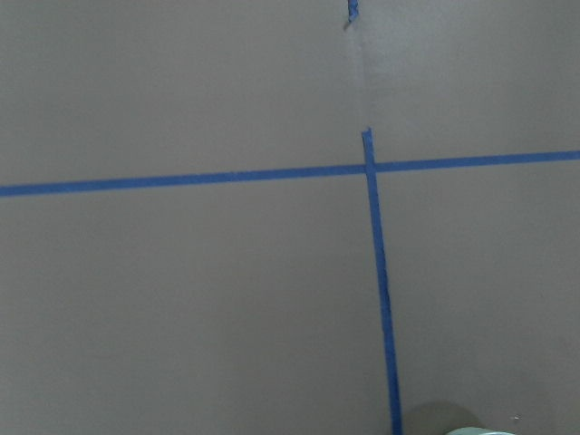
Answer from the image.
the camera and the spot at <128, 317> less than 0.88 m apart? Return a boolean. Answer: true
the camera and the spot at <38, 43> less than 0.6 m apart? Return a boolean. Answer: true
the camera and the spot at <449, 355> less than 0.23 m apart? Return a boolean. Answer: false
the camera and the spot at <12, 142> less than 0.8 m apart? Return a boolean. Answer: true
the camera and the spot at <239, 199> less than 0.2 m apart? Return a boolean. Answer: false
